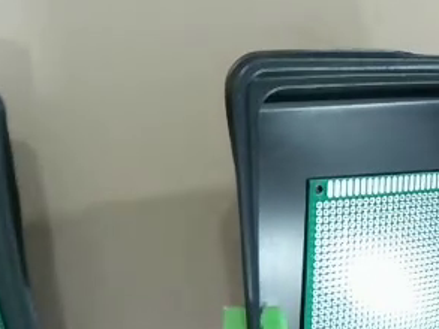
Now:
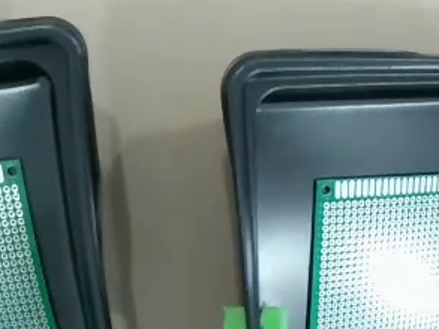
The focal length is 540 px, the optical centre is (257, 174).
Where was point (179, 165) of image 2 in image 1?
[89, 186]
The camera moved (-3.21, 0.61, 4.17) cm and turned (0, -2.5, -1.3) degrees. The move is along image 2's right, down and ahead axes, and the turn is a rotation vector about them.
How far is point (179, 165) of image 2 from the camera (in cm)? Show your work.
In image 1: (89, 186)
Lens distortion: too large to triangulate
Estimated depth ≈ 16.1 cm
